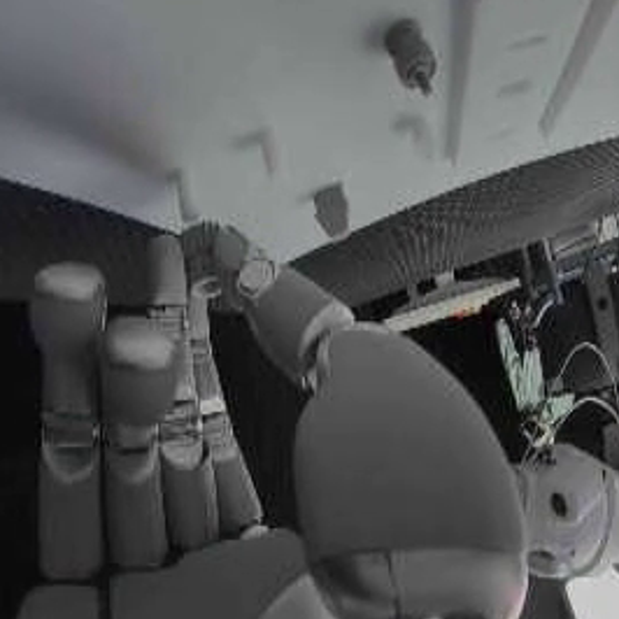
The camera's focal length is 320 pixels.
> closer one? pixel x=445, y=171 / pixel x=408, y=82
pixel x=408, y=82
> closer one? pixel x=317, y=45 / pixel x=329, y=112
pixel x=317, y=45
> closer one? pixel x=299, y=63 / pixel x=75, y=252
pixel x=299, y=63
> Need depth of pixel x=285, y=91 from the camera. Answer in m.
roughly 0.109m
> Not the pixel distance, the real one: how far is pixel x=317, y=45 from pixel x=299, y=63 (m)?
roughly 0.009m
